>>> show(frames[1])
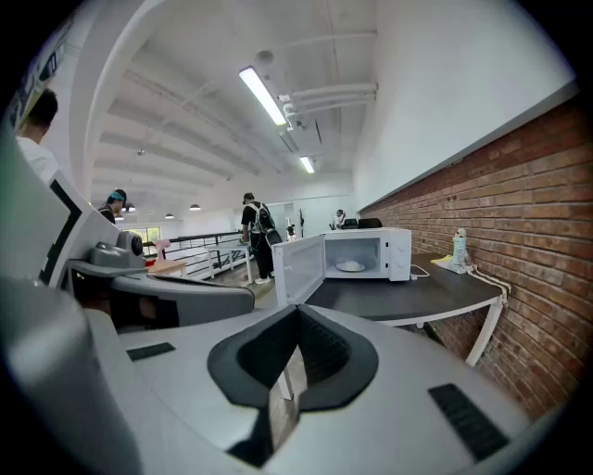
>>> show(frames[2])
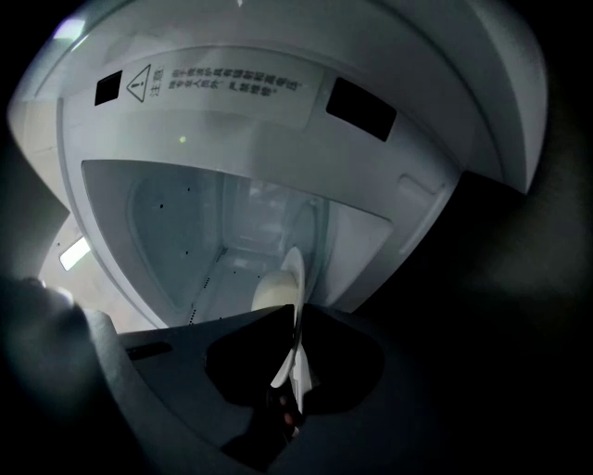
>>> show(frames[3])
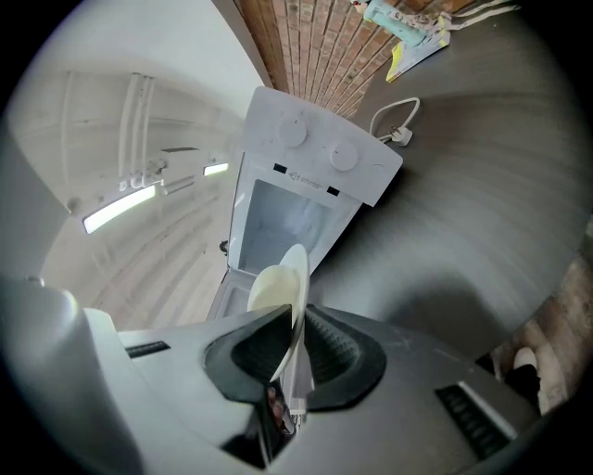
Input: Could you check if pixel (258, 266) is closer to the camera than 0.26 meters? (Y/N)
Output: N
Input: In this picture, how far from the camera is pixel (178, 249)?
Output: Roughly 3.39 meters
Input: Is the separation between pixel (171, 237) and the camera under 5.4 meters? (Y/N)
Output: Y
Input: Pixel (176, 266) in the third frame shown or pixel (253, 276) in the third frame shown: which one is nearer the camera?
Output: Pixel (253, 276) in the third frame shown
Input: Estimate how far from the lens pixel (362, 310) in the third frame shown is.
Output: Roughly 0.19 meters
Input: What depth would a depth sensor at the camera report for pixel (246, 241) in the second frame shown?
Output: Roughly 0.38 meters
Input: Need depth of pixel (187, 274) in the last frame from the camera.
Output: Roughly 4.10 meters
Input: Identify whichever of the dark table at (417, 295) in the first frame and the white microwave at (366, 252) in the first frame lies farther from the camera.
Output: The white microwave
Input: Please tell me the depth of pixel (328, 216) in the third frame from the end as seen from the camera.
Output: Roughly 5.00 meters
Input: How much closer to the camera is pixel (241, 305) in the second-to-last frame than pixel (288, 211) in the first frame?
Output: 5.15 meters
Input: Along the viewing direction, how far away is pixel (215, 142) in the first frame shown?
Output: Roughly 3.05 meters
